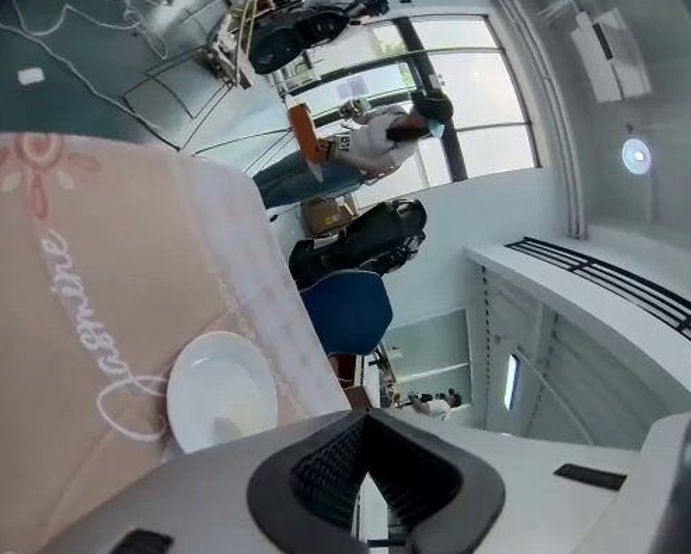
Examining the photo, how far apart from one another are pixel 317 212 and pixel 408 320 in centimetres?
253.0

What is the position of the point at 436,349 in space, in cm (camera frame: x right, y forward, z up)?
(189.6, 397.1, -149.7)

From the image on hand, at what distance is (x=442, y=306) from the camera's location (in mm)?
3680

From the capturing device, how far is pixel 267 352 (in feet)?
0.918

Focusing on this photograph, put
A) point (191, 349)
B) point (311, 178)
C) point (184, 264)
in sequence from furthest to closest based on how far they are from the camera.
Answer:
point (311, 178) > point (184, 264) > point (191, 349)

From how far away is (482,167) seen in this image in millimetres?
3138

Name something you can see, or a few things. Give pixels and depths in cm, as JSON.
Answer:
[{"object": "plate", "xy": [220, 393], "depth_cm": 17.8}]

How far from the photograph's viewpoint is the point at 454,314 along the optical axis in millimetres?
3699

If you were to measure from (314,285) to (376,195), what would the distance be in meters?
3.043

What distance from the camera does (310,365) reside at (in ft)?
1.259

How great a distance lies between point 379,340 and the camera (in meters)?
1.009

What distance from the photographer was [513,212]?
3049 millimetres

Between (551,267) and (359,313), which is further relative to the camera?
(551,267)

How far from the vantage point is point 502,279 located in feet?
8.859

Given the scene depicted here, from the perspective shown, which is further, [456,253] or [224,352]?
[456,253]

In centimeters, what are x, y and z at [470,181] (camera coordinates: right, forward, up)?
(201.9, 307.8, 164.3)

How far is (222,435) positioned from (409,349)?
4354mm

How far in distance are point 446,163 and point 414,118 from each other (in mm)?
2785
